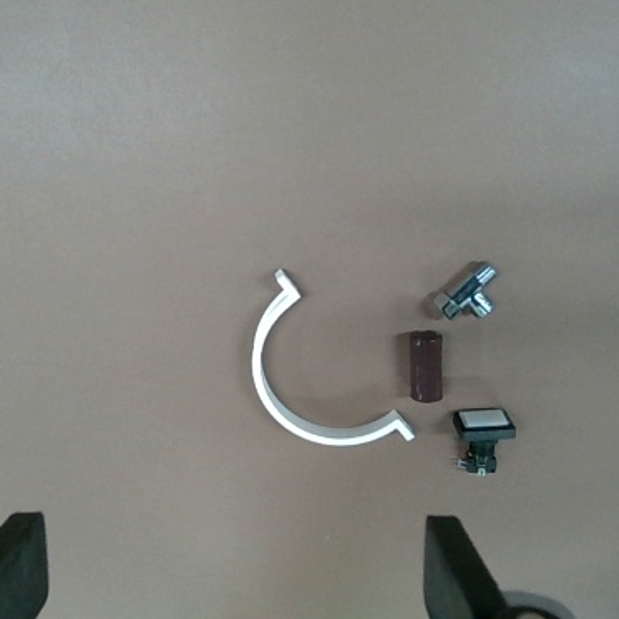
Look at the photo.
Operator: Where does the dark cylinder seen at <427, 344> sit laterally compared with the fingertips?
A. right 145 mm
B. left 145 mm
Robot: A
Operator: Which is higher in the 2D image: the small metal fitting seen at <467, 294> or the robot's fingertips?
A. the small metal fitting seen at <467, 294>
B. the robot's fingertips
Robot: A
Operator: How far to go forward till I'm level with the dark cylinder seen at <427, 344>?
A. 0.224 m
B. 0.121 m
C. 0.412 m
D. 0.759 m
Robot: C
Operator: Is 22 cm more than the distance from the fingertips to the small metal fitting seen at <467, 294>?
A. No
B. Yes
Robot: A
